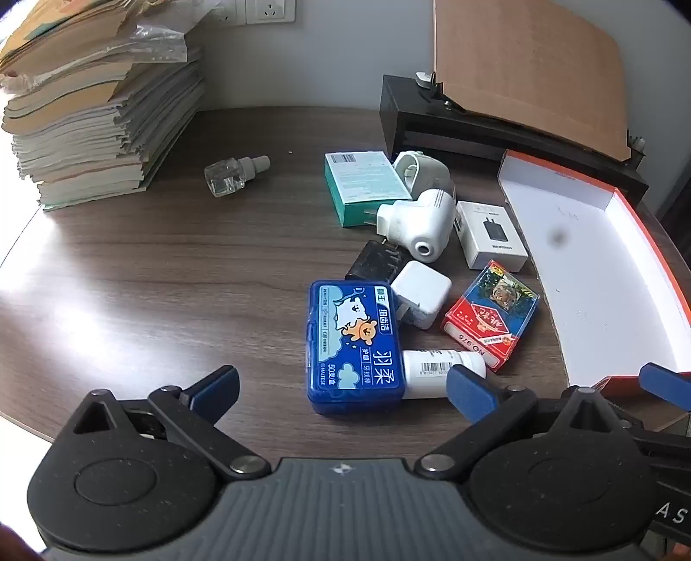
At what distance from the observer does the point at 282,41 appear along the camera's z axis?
420mm

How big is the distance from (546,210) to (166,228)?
0.470 m

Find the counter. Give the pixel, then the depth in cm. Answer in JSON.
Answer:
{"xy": [173, 280], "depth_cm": 26.1}

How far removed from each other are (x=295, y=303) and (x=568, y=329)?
254 millimetres

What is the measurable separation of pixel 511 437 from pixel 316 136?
1.510ft

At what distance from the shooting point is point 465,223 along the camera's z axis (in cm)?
29.6

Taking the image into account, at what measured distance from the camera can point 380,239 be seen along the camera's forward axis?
1.005 ft

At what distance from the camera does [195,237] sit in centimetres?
29.4

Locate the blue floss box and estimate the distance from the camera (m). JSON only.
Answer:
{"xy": [353, 345], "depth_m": 0.199}

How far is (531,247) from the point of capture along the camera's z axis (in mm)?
317

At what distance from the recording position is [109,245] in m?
0.284

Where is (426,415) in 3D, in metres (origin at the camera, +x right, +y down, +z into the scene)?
(0.056, 0.082, 0.205)

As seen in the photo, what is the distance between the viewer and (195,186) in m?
0.347

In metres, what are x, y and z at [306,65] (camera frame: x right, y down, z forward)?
(-0.067, -0.402, 0.459)

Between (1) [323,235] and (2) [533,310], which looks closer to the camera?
(2) [533,310]

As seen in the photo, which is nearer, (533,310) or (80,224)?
(533,310)

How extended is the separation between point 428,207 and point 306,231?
118mm

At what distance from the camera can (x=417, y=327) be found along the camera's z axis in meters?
0.248
